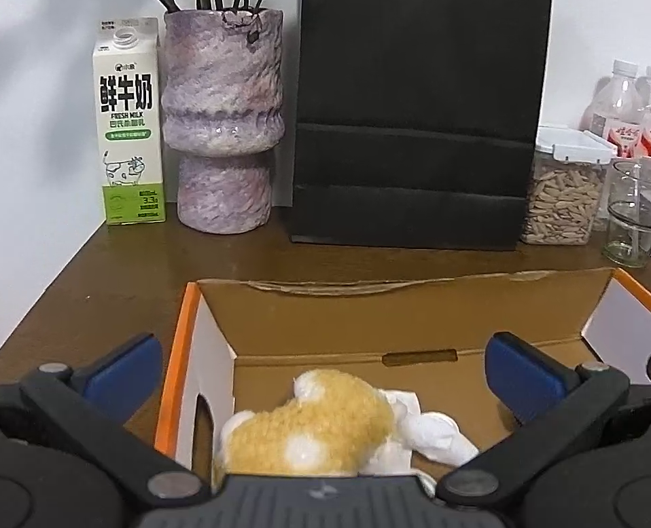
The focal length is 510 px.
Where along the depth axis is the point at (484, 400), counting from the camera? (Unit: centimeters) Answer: 33.8cm
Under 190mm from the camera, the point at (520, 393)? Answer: yes
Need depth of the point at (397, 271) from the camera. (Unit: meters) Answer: 0.509m
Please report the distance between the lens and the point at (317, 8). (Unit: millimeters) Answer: 443mm
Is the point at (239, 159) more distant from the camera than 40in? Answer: no
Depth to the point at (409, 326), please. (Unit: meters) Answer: 0.365m
